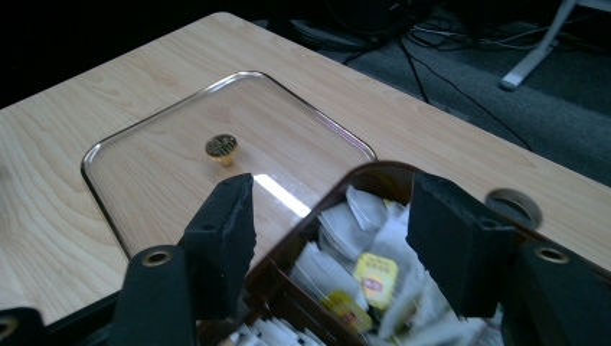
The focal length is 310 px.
<question>Does the surface at 605,221 or the surface at 412,65 sit farther from the camera?</question>
<answer>surface at 412,65</answer>
<question>Does the surface at 296,20 or the surface at 232,149 sit farther from the camera?</question>
<answer>surface at 296,20</answer>
<question>Does the surface at 203,234 or the surface at 369,134 sit farther from the camera?</question>
<answer>surface at 369,134</answer>
<question>Could you estimate how far the surface at 505,176 is from the camera, in centimetres?</question>
<answer>31.6</answer>
